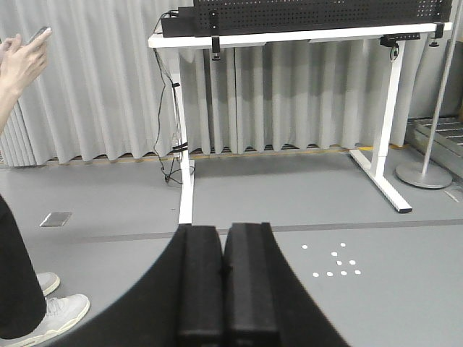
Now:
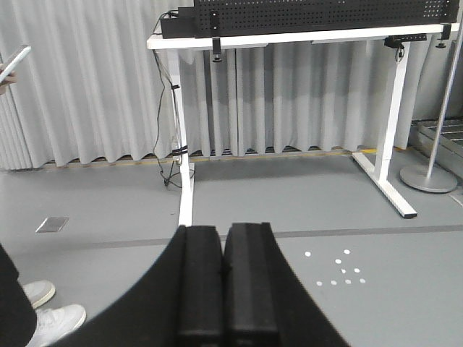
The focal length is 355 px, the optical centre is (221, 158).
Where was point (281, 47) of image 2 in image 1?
[279, 46]
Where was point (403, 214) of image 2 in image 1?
[398, 209]
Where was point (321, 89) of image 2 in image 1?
[319, 87]
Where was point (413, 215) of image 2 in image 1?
[408, 209]
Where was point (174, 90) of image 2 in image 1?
[175, 88]
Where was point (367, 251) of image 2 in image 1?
[363, 244]
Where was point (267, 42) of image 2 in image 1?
[265, 41]
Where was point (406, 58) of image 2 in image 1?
[401, 56]
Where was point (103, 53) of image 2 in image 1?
[105, 52]
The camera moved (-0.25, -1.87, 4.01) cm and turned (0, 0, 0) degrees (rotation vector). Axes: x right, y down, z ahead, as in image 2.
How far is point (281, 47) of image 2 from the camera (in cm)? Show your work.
In image 1: (279, 46)
Lens distortion: small
Corrected for the turn = (279, 46) rotated by (0, 0, 0) degrees = (279, 46)
Parallax in x = 279 - 281 = -2 px, too small to triangulate
Depth by eye ≈ 198.3 cm
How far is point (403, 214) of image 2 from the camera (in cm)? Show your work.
In image 1: (398, 209)
Lens distortion: small
Corrected for the turn = (398, 209) rotated by (0, 0, 0) degrees = (398, 209)
Parallax in x = 398 - 403 = -5 px, too small to triangulate
Depth by eye ≈ 164.9 cm
